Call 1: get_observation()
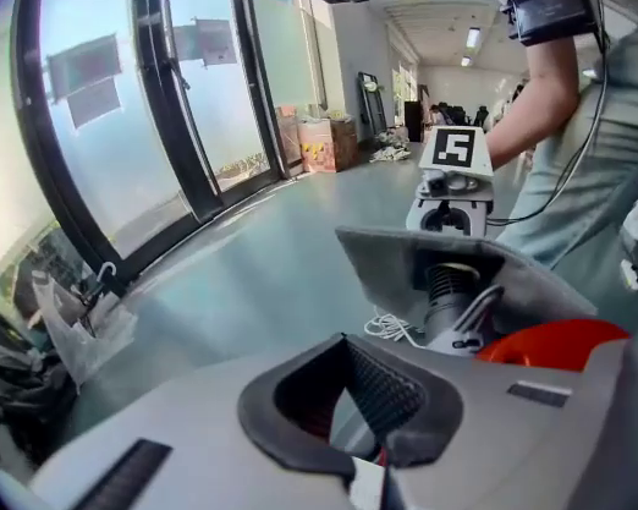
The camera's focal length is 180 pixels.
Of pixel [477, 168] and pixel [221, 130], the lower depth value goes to pixel [477, 168].
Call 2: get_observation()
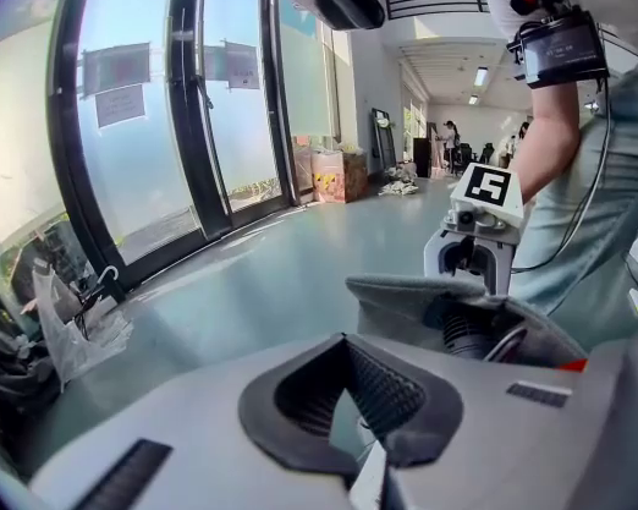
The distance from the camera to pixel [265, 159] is 52.9 in.
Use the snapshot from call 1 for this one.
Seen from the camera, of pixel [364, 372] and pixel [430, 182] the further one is pixel [430, 182].
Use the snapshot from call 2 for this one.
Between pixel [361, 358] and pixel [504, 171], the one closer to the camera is pixel [361, 358].
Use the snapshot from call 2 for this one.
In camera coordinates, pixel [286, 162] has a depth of 54.7 in.
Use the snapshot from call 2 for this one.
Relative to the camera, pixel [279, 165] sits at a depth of 54.7 in.
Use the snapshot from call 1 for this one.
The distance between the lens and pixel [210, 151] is 42.7 in.
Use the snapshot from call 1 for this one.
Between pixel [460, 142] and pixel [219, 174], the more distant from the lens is pixel [219, 174].
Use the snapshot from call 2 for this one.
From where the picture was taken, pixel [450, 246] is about 7.9 in away.
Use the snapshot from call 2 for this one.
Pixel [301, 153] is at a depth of 57.8 in.
